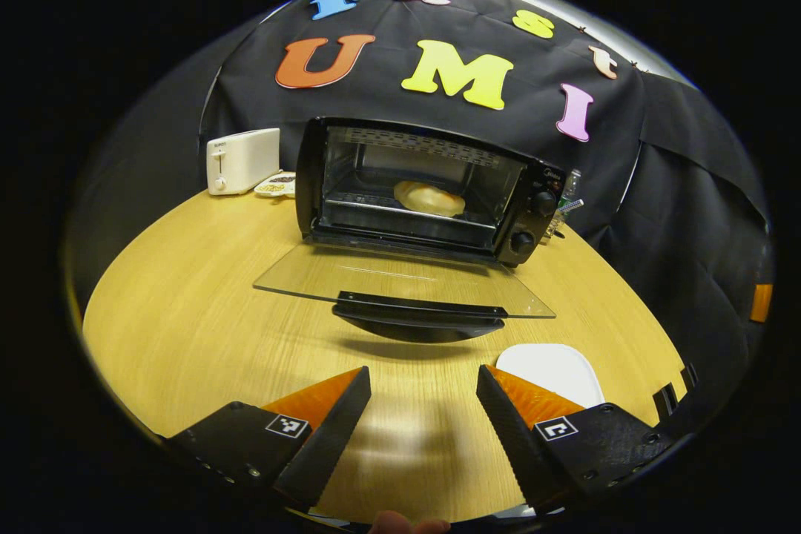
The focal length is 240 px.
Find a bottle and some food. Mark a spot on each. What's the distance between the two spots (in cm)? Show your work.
Bottle: pixel (569, 195), depth ≈ 52.6 cm
Food: pixel (424, 199), depth ≈ 27.4 cm
Difference across the image ≈ 40.6 cm
Depth difference = 52.6 - 27.4 = 25.2 cm
Total distance = √(difference across the image² + depth difference²) = √(40.6² + 25.2²) = 47.8 cm
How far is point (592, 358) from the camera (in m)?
0.226
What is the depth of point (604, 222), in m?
0.811
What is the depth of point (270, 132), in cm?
35.9
